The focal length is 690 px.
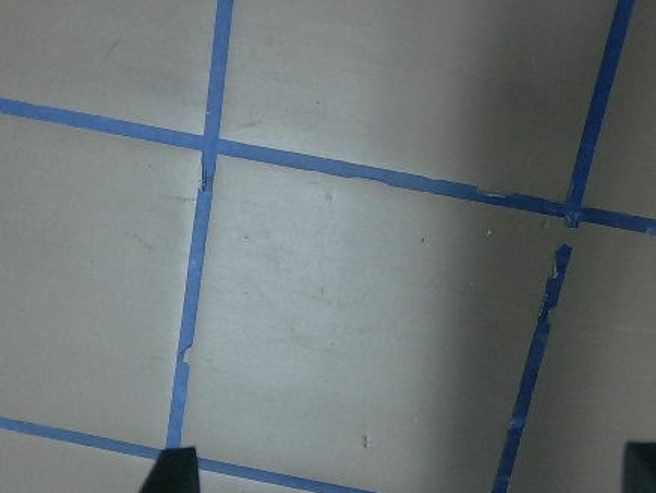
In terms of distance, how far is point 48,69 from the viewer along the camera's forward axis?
444 millimetres

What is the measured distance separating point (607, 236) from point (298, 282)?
203 mm

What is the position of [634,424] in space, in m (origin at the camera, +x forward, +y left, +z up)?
(0.478, -0.211, -0.123)

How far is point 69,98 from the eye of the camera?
0.45 metres

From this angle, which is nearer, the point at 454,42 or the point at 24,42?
the point at 454,42

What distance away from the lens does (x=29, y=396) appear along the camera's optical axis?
1.701 feet

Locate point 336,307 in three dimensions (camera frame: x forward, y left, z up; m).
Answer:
(0.474, -0.006, -0.041)

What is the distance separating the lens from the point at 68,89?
1.466ft

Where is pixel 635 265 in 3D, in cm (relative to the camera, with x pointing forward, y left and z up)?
(44.4, -19.9, -1.3)

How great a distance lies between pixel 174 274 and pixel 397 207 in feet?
0.52

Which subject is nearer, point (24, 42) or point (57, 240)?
point (24, 42)

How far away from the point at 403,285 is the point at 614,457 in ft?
0.64

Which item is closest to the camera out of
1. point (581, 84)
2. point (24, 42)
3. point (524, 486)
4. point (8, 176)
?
point (581, 84)

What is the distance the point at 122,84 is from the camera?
1.452ft

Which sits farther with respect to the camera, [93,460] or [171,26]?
[93,460]

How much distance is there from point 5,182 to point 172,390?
183 millimetres

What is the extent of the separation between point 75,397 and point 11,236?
12.6 cm

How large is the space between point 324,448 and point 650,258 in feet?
0.85

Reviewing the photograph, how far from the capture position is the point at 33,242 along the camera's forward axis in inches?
18.95

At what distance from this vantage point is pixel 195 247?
471 millimetres

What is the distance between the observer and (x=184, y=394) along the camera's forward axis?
1.658 feet

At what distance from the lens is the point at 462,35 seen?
16.21 inches

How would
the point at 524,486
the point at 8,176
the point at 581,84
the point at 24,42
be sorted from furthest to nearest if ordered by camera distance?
1. the point at 524,486
2. the point at 8,176
3. the point at 24,42
4. the point at 581,84
